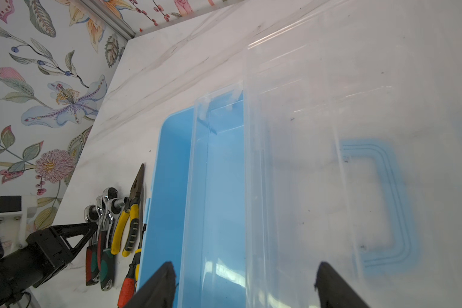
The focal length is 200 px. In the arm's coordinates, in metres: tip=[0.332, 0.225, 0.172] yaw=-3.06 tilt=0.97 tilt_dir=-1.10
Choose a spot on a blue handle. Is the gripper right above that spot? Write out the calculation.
Blue handle: pixel (400, 202)
Spot straight below the gripper: (310, 260)
Gap right in the image: about 0.093 m
Gap up in the image: about 0.051 m
Image right, in the arm's axes = (cos(yaw), sin(yaw)) = (cos(-3.06), sin(-3.06)) = (-0.997, -0.082)
Image up, in the arm's axes = (-sin(yaw), cos(yaw)) = (0.082, -0.997)
Move = gap right * image right + gap up * image up = 0.093 * (-0.997, -0.082) + 0.051 * (0.082, -0.997) = (-0.089, -0.058) m
New position = tip + move = (0.332, 0.225) + (-0.089, -0.058) = (0.243, 0.167) m
Length of the move = sqrt((-0.089)^2 + (-0.058)^2) = 0.106 m
Lined up (within 0.02 m)? 0.106 >= 0.02, so no
